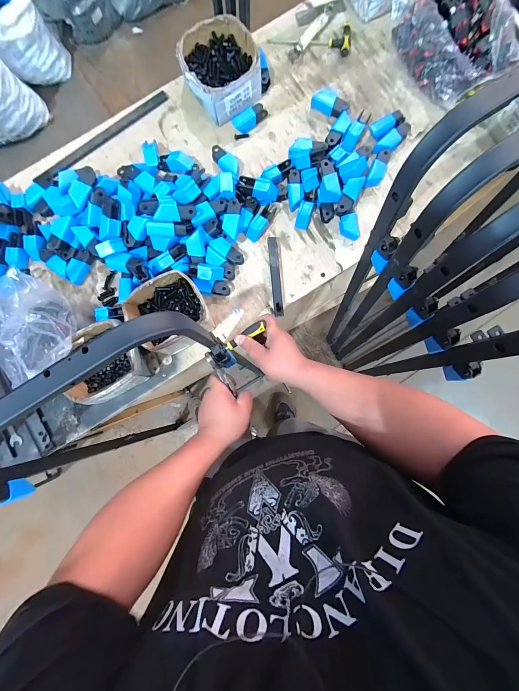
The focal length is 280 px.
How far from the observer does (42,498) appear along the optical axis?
142.8 cm

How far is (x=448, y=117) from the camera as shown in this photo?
0.36 metres

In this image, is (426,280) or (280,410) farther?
(280,410)

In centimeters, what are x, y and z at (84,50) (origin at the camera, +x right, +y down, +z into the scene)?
(-106.1, -179.4, 171.3)

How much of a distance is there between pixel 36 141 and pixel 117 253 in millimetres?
1747

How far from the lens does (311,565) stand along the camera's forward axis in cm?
23.8

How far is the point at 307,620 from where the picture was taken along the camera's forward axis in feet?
0.66

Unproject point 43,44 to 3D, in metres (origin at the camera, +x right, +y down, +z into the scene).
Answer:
(-1.155, -1.615, 1.511)

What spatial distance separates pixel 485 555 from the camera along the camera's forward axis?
0.611 feet

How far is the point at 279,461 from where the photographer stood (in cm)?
35.5

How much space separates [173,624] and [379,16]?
3.978 feet

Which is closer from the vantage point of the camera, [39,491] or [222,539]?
[222,539]

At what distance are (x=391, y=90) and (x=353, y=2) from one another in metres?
0.25

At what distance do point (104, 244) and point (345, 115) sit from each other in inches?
24.86

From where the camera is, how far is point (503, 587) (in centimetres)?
16.5

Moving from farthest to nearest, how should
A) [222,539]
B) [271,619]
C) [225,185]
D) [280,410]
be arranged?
1. [280,410]
2. [225,185]
3. [222,539]
4. [271,619]

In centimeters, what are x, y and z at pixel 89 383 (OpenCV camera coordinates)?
(-37.2, 8.3, 61.6)

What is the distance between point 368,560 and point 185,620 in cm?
14.4

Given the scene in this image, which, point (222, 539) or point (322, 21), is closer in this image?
point (222, 539)

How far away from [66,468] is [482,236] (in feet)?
5.91

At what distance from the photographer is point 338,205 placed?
622mm

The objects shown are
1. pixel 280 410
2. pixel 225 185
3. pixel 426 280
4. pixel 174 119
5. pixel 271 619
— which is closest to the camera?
pixel 271 619

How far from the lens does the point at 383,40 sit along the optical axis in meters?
0.72
